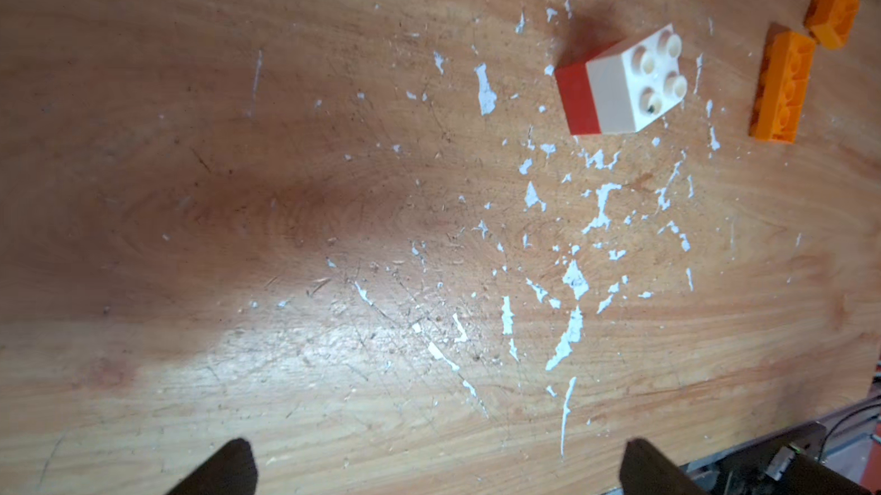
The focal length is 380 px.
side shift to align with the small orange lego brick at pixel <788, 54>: 0.229 m right
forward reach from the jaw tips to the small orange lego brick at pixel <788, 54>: 0.207 m
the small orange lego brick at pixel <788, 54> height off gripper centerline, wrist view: 0.082 m up
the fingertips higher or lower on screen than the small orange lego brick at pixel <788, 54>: lower
